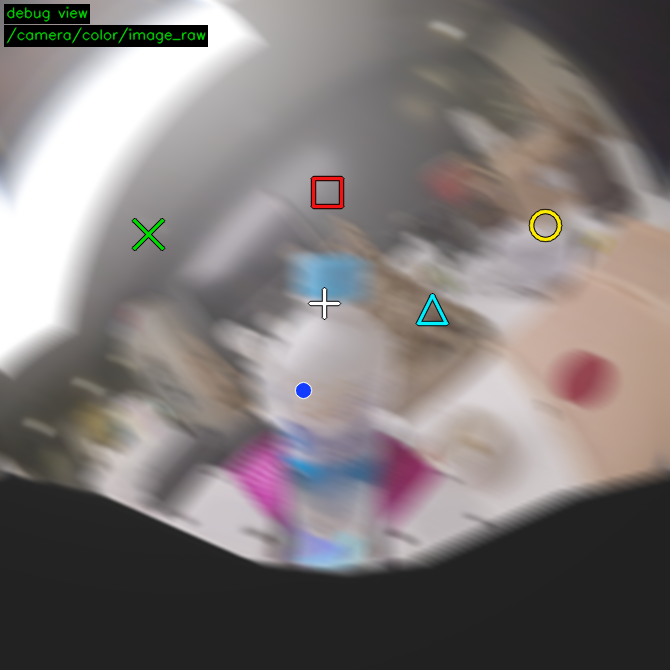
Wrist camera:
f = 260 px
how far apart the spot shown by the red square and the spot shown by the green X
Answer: Estimated: 2.175 metres.
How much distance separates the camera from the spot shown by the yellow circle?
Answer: Somewhere near 0.613 metres.
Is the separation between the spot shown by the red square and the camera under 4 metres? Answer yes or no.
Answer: yes
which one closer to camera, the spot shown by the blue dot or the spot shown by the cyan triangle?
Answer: The nearer one is the spot shown by the blue dot.
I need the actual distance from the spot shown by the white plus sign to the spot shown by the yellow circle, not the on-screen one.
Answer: Roughly 0.967 metres in a straight line.
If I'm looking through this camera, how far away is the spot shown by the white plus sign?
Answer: Looks like 0.089 metres.
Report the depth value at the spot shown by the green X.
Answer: 2.328 metres from the camera.
